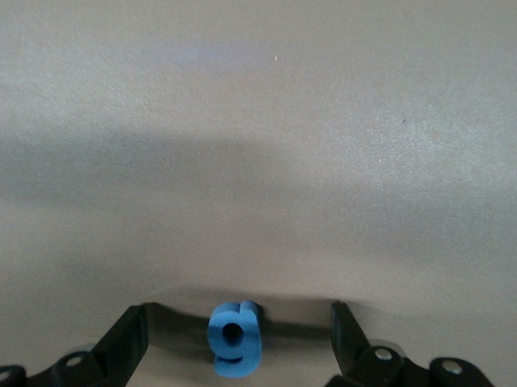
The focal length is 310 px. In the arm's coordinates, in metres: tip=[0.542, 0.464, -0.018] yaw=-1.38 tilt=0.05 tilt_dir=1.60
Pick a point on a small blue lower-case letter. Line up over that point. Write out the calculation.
Small blue lower-case letter: pixel (234, 330)
Spot straight below the gripper: (239, 308)
Gap right in the image ≈ -0.001 m
Gap up in the image ≈ -0.004 m
Image right, in the arm's axes = (cos(yaw), sin(yaw)) = (cos(-1.38), sin(-1.38)) = (0.190, -0.982)
Image up, in the arm's axes = (-sin(yaw), cos(yaw)) = (0.982, 0.190)
Move = gap right * image right + gap up * image up = -0.001 * (0.190, -0.982) + (-0.004) * (0.982, 0.190) = (-0.004, 0.000) m
New position = tip + move = (0.542, 0.464) + (-0.004, 0.000) = (0.538, 0.464) m
Length of the move = sqrt((-0.004)^2 + 0.000^2) = 0.004 m
Lined up to begin with (within 0.02 m)? 0.004 < 0.02, so yes
